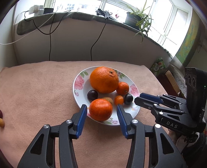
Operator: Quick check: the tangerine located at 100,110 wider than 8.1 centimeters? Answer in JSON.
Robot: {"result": false}
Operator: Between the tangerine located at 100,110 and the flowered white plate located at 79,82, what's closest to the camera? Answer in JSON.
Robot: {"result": "tangerine"}
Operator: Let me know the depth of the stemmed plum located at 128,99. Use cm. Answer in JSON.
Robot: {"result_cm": 18}
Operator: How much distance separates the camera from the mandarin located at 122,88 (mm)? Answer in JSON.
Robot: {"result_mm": 200}
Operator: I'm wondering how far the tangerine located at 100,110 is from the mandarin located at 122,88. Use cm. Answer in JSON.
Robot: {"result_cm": 11}
